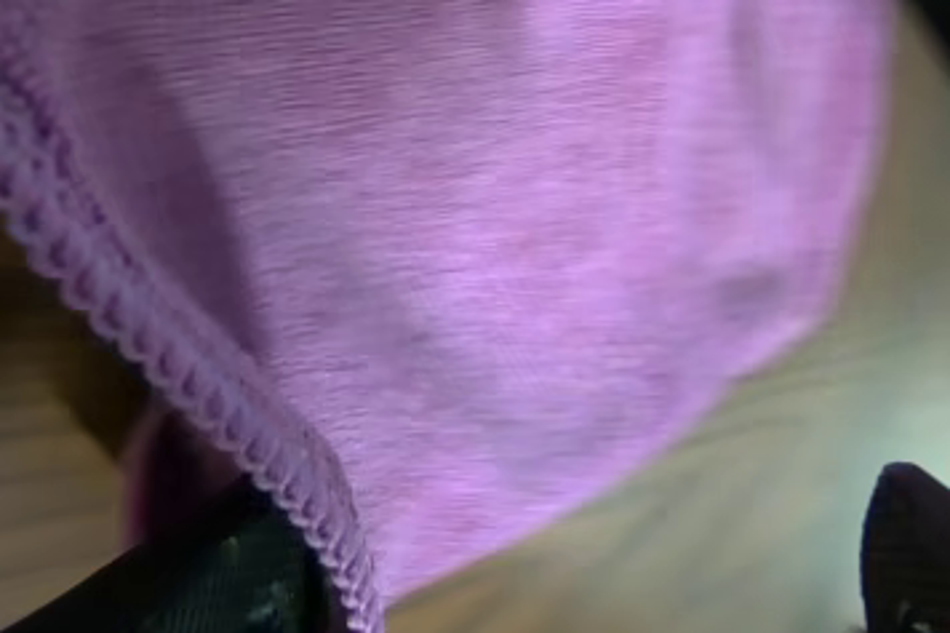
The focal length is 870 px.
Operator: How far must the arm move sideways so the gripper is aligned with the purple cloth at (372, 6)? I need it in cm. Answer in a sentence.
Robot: The side-to-side move that centers the gripper on the purple cloth at (372, 6) is 3.2 cm left.
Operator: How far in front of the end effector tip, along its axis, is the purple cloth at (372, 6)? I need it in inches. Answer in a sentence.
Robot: Along the gripper's pointing direction, the purple cloth at (372, 6) lies ahead of the fingertips by 2.3 in.
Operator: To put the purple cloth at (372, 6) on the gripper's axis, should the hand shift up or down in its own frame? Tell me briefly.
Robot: Move up.
